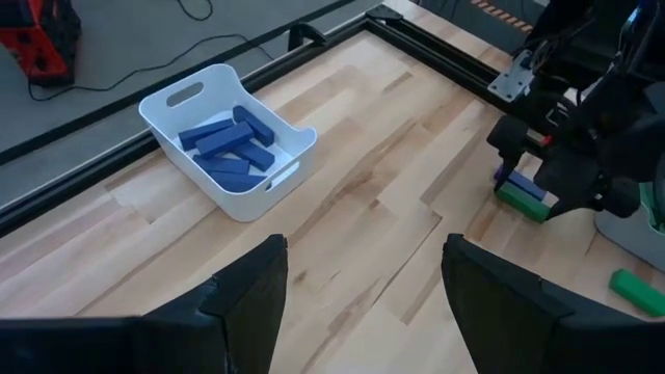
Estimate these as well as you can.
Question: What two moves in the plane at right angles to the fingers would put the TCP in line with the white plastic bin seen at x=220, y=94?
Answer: 17.8 cm left, 2.1 cm up

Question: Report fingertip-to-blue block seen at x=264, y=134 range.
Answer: Roughly 39.4 cm

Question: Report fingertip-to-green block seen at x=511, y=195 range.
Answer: Roughly 44.8 cm

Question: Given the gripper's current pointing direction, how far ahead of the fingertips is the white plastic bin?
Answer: Roughly 40.9 cm

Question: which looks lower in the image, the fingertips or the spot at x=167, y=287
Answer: The spot at x=167, y=287

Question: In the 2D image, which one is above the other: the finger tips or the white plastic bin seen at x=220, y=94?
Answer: The white plastic bin seen at x=220, y=94

